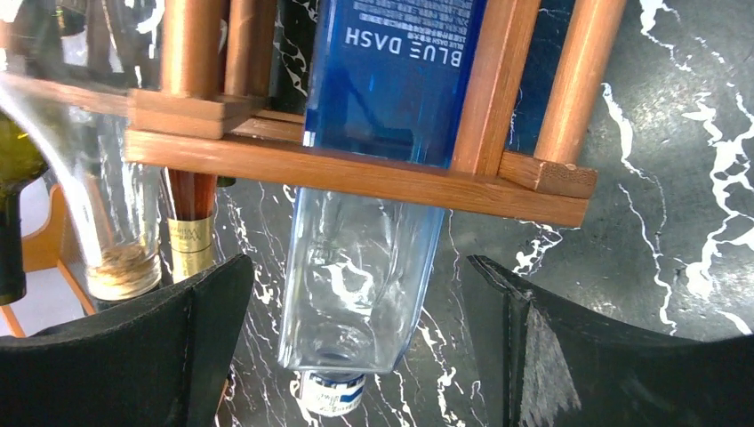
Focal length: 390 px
(1) Which way should the end effector shift to line up with the corked wine bottle at 22,162, left or right?
(1) left (2) right
Solution: 1
(2) Which way should I jog the tool to line it up with the wine rack at 211,133, left or right?
(1) right (2) left
Solution: 2
(3) State the lateral offset of the blue bottle at 394,44 with respect to the gripper tips. (in inches)
Solution: right by 0.6 in
